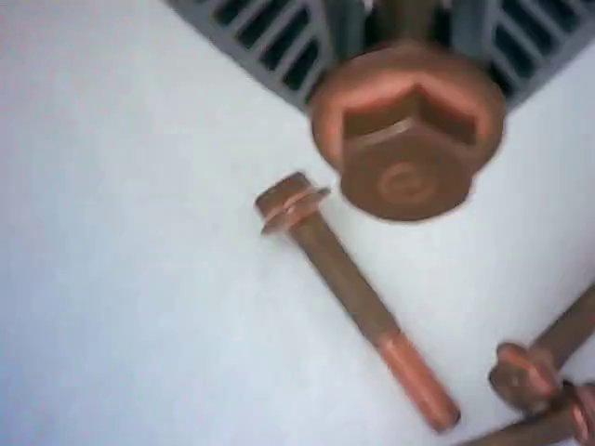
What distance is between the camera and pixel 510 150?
0.724ft

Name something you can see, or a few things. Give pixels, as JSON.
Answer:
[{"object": "copper bolt", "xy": [407, 140]}]

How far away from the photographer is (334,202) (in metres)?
0.238
